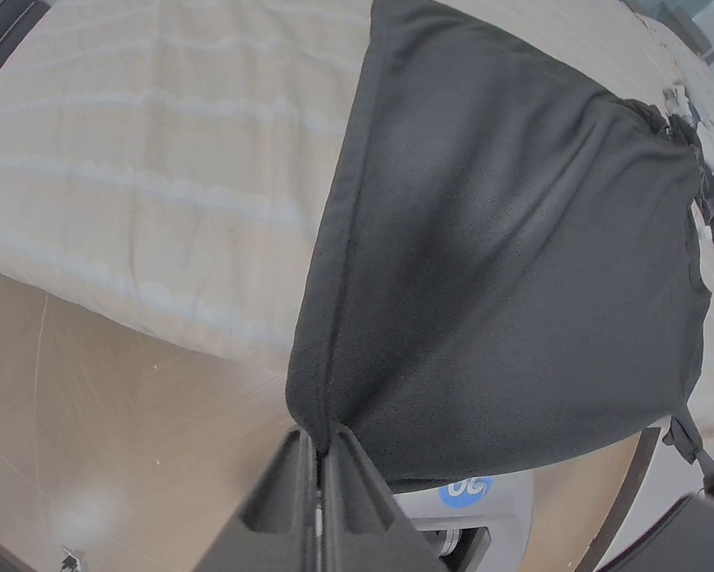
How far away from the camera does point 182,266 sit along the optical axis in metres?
0.148

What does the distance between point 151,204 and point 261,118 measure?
0.099 metres

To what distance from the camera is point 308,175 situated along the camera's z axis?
166 millimetres

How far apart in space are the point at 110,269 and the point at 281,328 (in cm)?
13.0

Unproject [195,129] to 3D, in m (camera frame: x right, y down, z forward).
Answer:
(-0.114, -0.115, 0.156)

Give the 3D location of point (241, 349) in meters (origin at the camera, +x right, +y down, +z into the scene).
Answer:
(-0.073, 0.041, 0.158)

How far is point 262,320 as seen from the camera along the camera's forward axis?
0.155 metres

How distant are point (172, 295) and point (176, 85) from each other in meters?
0.175

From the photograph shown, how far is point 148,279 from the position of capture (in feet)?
0.472

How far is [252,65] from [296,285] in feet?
0.612

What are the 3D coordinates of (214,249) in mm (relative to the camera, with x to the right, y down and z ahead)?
(-88, -23, 152)

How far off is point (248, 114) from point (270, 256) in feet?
0.360

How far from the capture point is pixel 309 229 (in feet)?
0.533

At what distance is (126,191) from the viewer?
0.468 feet

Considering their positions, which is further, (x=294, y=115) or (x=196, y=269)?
(x=294, y=115)

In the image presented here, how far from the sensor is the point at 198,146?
0.509ft

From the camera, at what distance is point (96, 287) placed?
0.454 ft

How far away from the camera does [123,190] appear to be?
14.2cm

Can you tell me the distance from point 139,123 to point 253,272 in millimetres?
159
